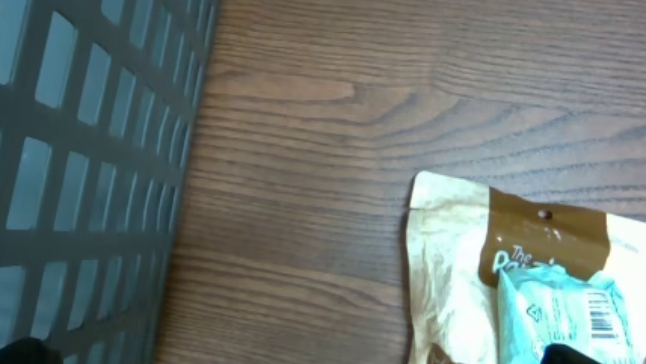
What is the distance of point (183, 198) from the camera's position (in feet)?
1.028

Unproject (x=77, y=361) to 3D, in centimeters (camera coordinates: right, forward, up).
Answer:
(-9.3, 17.7, -6.8)

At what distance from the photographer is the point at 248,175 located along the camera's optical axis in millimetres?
319

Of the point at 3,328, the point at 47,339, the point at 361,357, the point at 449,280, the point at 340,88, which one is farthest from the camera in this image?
the point at 340,88

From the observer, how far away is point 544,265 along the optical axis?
0.279 m

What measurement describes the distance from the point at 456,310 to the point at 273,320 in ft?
0.369

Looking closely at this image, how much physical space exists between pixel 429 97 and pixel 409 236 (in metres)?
0.091

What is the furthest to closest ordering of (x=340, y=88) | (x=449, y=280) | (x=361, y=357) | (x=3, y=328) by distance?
1. (x=340, y=88)
2. (x=361, y=357)
3. (x=449, y=280)
4. (x=3, y=328)

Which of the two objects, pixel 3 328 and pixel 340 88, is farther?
pixel 340 88

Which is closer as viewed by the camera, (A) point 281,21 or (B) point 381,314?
(B) point 381,314

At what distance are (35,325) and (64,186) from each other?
0.143 ft

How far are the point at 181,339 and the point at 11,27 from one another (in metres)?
0.242

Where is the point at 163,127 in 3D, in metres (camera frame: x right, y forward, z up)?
(-0.078, 0.235, 0.026)

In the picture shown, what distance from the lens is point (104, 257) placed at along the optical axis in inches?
7.39

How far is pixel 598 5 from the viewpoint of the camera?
0.315 meters

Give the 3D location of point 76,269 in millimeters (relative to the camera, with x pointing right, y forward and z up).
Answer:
(-87, 165, -31)

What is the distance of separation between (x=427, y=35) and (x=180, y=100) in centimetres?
16.4

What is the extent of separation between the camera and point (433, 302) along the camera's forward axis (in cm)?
27.0

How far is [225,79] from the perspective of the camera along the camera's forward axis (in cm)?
32.8

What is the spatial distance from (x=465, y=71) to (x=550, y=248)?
118 millimetres

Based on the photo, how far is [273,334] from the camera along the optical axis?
306 millimetres

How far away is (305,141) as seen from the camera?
12.55 inches

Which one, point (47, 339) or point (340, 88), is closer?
point (47, 339)
